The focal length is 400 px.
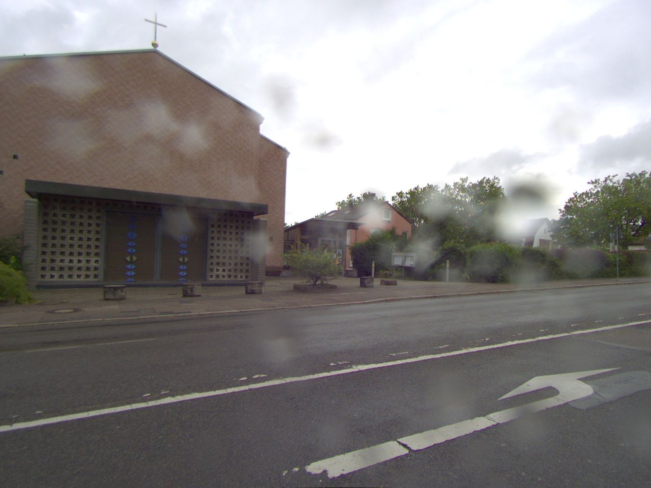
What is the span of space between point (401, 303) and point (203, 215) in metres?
12.0

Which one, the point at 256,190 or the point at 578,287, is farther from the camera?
the point at 256,190

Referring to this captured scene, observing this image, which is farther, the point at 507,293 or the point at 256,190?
the point at 256,190

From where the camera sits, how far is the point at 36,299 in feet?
37.6

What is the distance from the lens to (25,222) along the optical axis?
15569 millimetres

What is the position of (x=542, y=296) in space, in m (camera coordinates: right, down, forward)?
(7.15, 1.66, 12.83)

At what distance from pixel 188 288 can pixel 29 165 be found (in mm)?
12118

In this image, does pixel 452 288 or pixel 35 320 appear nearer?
pixel 35 320

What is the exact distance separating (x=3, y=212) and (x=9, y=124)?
12.9ft

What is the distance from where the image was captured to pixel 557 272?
77.8 ft

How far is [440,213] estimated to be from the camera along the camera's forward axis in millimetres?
50798

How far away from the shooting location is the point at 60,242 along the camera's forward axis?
17160 mm

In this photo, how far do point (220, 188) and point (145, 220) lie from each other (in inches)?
236

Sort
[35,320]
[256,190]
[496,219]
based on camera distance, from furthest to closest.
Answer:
[496,219], [256,190], [35,320]

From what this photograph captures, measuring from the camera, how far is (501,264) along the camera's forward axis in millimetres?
21238

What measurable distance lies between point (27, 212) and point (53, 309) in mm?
7387

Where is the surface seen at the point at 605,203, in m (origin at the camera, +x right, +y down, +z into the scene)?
(34.17, -4.78, 47.30)

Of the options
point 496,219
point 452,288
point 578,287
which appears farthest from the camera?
point 496,219

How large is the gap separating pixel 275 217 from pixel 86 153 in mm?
11828

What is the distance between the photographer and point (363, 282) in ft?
56.8

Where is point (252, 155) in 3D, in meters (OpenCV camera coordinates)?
(-4.50, -5.22, 25.07)

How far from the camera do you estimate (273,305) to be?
38.8 feet

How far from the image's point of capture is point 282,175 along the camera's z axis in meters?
28.8
